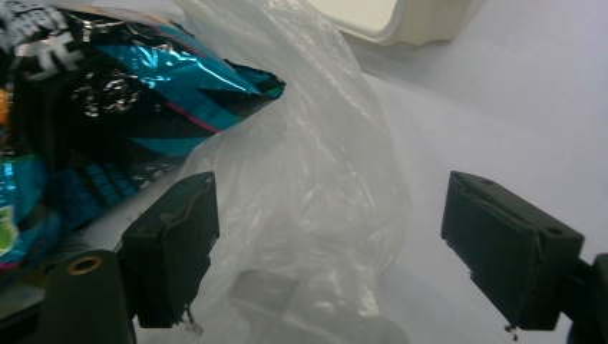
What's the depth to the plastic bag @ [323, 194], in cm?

about 16.7 cm

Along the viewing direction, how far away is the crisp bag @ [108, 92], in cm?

about 13.7 cm

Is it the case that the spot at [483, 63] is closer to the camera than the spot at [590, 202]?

no

